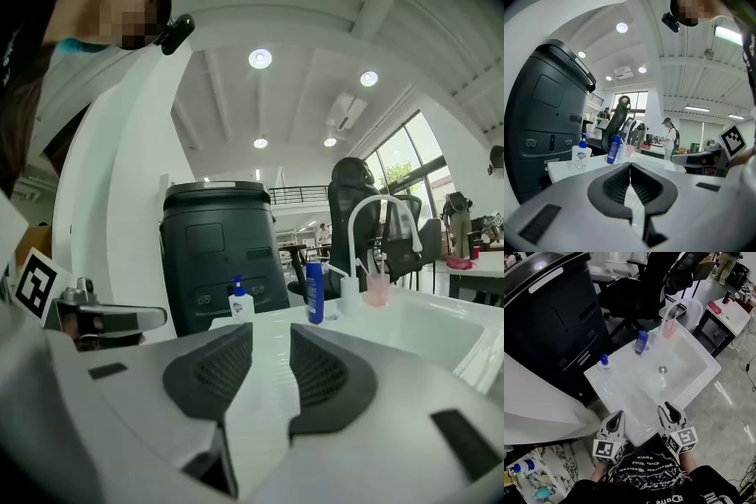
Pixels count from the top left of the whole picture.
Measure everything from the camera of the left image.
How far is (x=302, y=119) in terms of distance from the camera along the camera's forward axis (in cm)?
373.7

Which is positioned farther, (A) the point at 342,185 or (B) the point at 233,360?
(A) the point at 342,185

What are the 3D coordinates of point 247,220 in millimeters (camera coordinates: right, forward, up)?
(-21, 670, 146)

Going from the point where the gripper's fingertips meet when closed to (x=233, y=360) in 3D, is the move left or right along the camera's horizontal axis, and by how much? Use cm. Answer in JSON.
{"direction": "left", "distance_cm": 2.0}

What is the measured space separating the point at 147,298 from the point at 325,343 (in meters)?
0.539

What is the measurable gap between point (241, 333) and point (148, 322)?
0.137 meters

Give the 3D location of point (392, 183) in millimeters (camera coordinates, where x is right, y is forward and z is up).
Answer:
(4726, 3453, 2368)

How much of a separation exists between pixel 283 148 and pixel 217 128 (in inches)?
103.90

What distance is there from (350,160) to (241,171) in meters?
5.733

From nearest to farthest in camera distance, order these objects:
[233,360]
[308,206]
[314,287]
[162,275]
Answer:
[233,360] → [314,287] → [162,275] → [308,206]

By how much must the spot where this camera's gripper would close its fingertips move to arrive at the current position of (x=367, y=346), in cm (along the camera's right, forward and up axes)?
(5.4, -4.9, 0.0)

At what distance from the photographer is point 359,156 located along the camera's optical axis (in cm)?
453.8

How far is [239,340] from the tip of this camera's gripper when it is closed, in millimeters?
22

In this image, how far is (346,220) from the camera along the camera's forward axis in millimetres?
626

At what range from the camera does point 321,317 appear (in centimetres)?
38.1

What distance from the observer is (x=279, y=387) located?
0.709 feet

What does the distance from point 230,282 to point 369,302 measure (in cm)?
53.8

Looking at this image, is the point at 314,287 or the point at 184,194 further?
the point at 184,194

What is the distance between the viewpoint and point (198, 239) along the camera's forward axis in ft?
2.010

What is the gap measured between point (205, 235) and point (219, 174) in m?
5.914

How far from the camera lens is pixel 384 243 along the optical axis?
0.799 meters

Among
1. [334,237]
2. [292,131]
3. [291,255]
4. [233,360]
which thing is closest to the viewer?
[233,360]

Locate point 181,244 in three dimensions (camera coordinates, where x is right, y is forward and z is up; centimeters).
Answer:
(-29.7, 60.7, 3.1)

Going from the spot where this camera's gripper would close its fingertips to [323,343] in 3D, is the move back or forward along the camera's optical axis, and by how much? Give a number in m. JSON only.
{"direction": "back", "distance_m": 0.038}

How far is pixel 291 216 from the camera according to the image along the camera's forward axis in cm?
591.9

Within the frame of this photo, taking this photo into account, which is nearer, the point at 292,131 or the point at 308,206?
the point at 292,131

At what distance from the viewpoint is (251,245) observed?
26.19 inches
